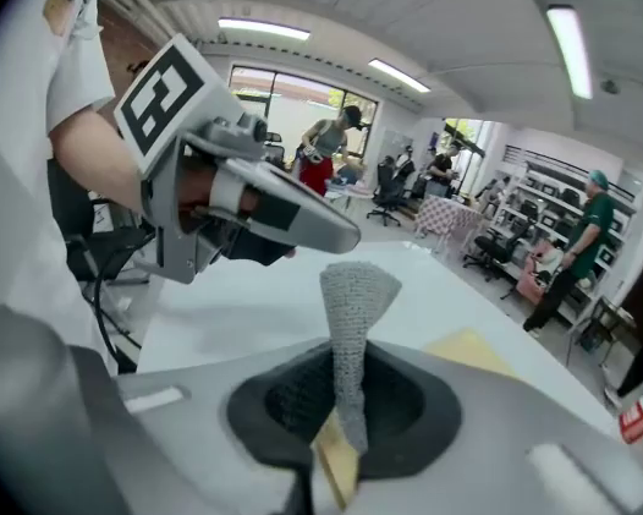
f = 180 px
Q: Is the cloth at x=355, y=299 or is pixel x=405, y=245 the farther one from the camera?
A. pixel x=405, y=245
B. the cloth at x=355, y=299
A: A
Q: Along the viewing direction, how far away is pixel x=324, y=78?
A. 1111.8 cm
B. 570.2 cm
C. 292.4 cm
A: C
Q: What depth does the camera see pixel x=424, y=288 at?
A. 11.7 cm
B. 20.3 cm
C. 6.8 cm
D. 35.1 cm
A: D
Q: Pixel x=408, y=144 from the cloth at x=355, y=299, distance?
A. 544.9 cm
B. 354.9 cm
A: A
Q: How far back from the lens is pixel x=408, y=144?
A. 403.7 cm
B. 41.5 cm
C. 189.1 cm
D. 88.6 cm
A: A
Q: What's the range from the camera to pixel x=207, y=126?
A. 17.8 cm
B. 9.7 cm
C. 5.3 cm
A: B
